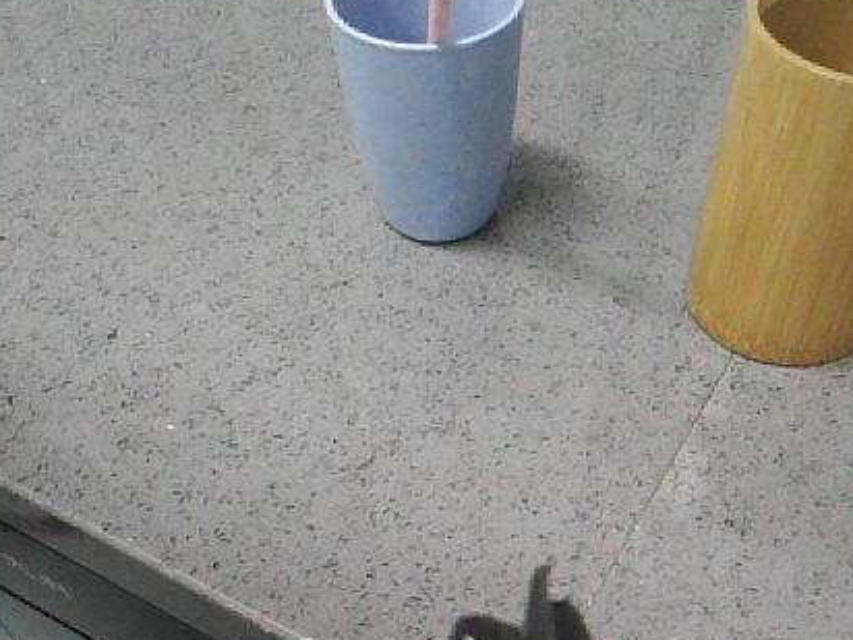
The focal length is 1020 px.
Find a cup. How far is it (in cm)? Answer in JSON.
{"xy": [431, 108], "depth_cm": 39.8}
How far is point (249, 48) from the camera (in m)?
0.573
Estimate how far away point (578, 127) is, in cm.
52.7
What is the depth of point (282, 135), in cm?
52.0
